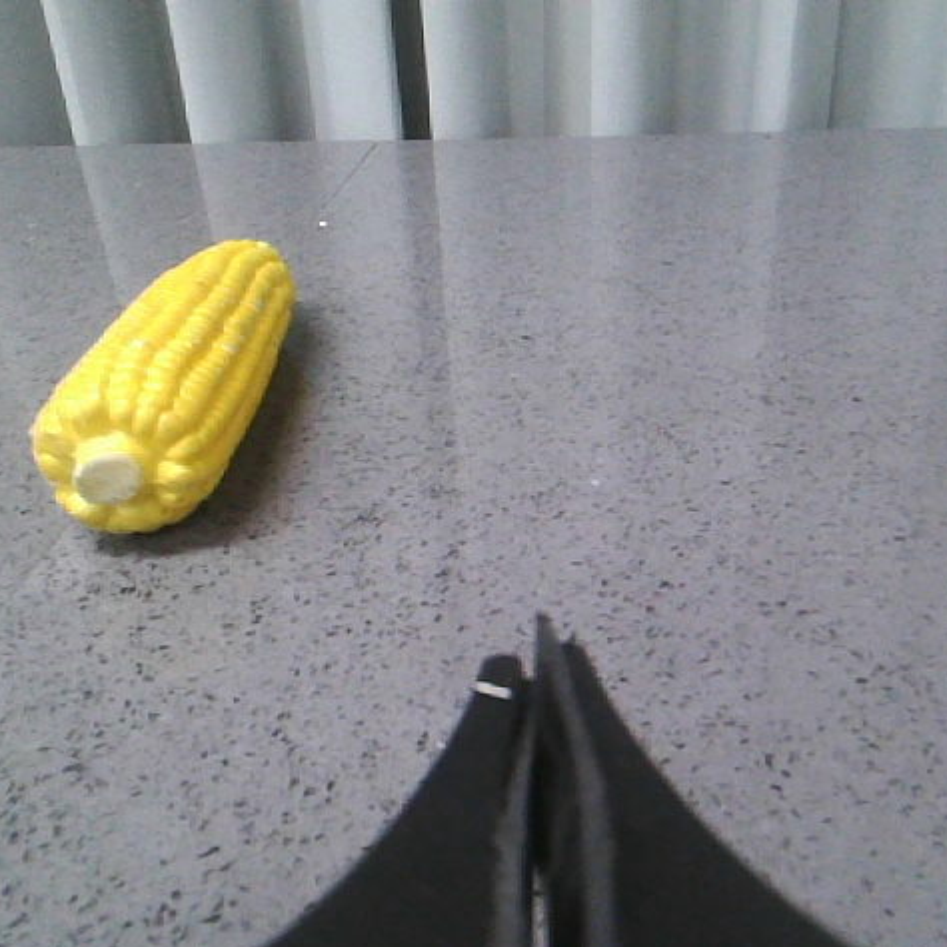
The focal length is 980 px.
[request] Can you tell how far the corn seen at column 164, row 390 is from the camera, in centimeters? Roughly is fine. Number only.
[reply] 26
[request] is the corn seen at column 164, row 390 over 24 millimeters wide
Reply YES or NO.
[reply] YES
